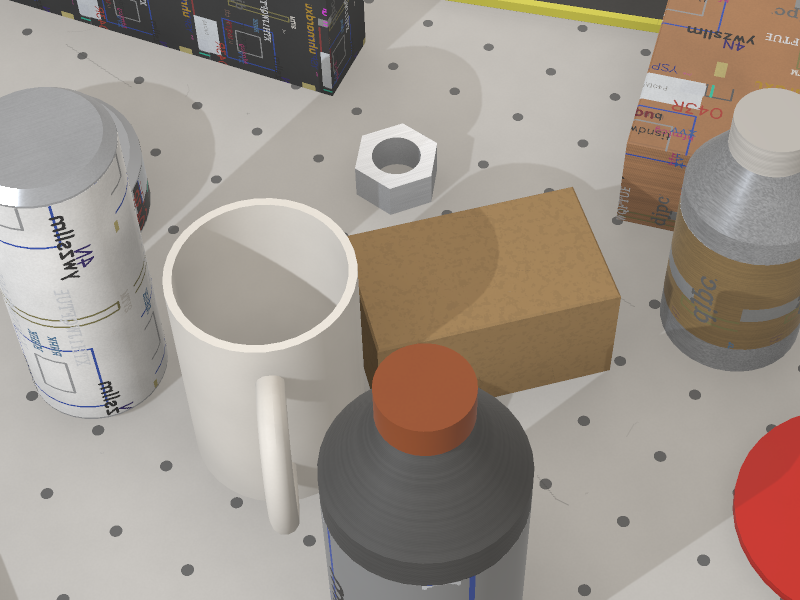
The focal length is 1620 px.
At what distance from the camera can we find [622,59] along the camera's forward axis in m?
0.734

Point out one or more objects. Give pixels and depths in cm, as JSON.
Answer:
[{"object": "bottle", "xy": [739, 240], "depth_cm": 57.0}, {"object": "box", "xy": [492, 291], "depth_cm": 59.5}]

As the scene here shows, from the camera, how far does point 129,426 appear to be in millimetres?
621

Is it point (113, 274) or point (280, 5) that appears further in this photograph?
point (280, 5)

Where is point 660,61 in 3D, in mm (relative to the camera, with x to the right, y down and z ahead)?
(107, -98, 665)

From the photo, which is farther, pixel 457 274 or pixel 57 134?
pixel 457 274

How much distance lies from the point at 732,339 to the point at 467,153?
0.499 feet

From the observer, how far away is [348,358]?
556 millimetres

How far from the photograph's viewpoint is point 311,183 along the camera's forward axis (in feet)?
2.273

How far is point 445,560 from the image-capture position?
47.3 cm

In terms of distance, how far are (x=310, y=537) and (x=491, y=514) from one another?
0.133 meters

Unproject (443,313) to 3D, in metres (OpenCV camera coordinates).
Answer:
(0.016, 0.005, 0.589)

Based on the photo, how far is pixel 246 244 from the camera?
576 millimetres

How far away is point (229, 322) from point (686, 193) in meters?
0.175

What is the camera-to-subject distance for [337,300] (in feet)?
1.918

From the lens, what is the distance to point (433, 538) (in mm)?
471

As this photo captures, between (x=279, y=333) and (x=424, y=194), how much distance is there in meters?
0.099
